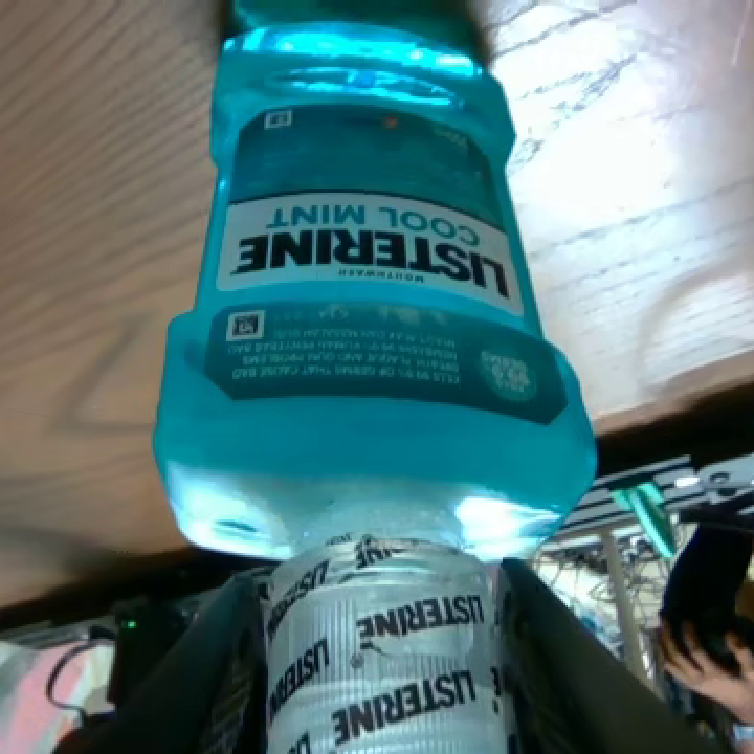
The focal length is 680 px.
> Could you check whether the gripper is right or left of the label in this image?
right
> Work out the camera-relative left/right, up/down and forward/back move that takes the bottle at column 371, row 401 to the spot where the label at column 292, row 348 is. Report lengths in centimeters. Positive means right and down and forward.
[-1.2, -0.8, +0.4]
